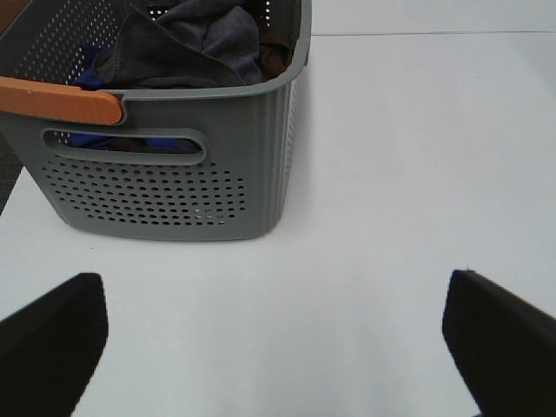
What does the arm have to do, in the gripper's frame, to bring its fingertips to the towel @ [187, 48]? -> Go 8.2 cm to the left, 5.2 cm up and 34.1 cm forward.
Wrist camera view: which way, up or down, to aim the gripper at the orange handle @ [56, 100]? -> Should be up.
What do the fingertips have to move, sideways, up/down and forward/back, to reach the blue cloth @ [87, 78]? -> Roughly 20.2 cm to the left, 1.8 cm up and 38.9 cm forward.
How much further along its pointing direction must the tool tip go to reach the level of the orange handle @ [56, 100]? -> Roughly 18.3 cm.
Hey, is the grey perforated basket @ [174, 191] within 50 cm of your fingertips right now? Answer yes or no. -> yes
